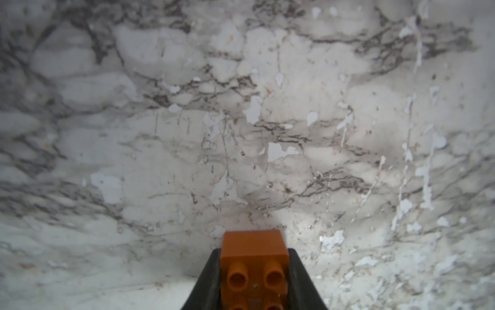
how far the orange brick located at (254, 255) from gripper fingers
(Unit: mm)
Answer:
19
